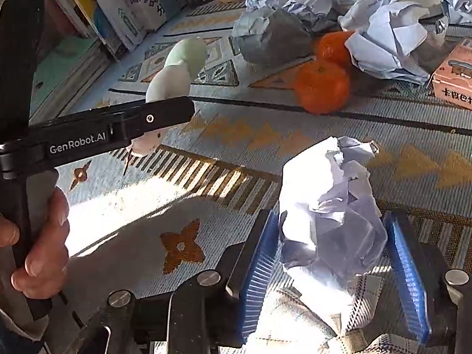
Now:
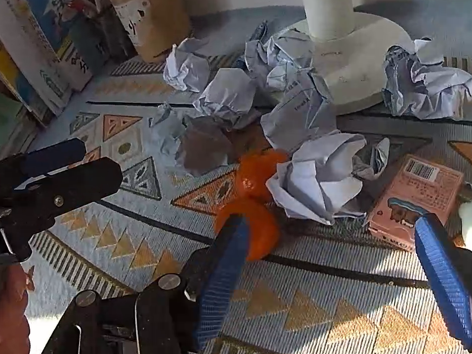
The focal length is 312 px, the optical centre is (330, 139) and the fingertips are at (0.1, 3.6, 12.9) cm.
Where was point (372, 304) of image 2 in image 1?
[436, 148]
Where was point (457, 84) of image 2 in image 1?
out of view
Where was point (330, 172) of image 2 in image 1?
[401, 22]
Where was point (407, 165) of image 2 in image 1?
[463, 43]
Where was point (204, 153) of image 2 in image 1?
[287, 36]
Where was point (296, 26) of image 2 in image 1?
out of view
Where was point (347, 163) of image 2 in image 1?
[414, 20]
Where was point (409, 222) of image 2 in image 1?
[467, 75]
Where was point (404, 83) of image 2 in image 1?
out of view
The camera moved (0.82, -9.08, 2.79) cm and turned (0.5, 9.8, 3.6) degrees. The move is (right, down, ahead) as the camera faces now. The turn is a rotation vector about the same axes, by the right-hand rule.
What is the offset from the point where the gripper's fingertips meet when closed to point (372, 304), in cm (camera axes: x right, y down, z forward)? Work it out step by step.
Same point in image 1: (436, 148)
Lens distortion: too large to triangulate
Depth: about 15.9 cm
Right of the camera: about 2.4 cm
Down from the camera: about 9.4 cm
Offset = (right, down, depth) - fingertips = (2.4, 9.4, 15.9) - (0.1, 3.6, 12.9) = (2.3, 5.8, 3.0) cm
Between the fingers? no
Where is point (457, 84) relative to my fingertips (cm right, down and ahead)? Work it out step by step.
Same point in image 1: out of view, so can't triangulate
Depth: about 20.9 cm
Right of the camera: about 9.2 cm
Down from the camera: about -3.9 cm
Offset = (right, down, depth) - fingertips = (9.2, -3.9, 20.9) - (0.1, 3.6, 12.9) = (9.1, -7.5, 8.0) cm
Between the fingers? no
